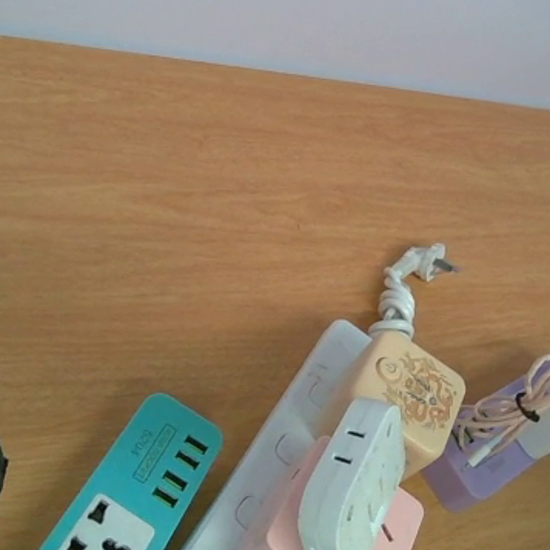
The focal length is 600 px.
The gripper is, relative to the teal strip @ column 117, row 513 in this image, on the right.
The white power strip @ column 287, row 436 is offset from the purple cube @ column 464, row 479, in the camera's directions, by 10.7 cm to the left, 3.4 cm up and 2.1 cm back.
The vertical direction in the image that takes the gripper toward the teal strip @ column 117, row 513 is down.
